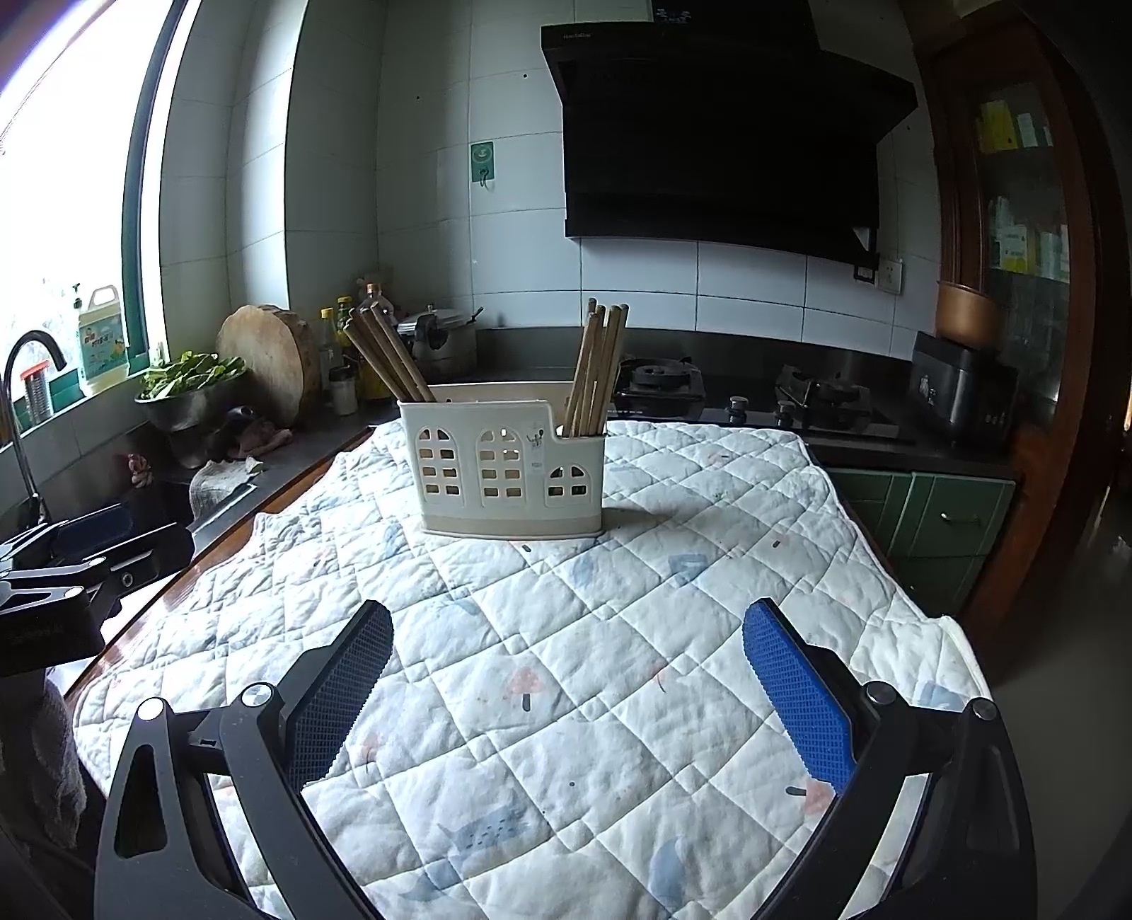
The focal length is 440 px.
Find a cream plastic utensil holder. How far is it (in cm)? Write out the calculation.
Location: (493, 470)
Opposite edges: (411, 460), (603, 460)
Apparent span = 603 - 411 = 192 px
Actual span: about 18.2 cm
Distance = focal length * actual span / apparent span = 440 * 18.2 / 192 = 41.7 cm
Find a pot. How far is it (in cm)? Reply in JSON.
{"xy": [438, 337], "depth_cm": 98.9}
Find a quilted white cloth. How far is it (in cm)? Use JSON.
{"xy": [567, 739], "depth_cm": 23.1}
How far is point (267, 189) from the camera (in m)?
0.699
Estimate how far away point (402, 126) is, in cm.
94.9
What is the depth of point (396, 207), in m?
1.083
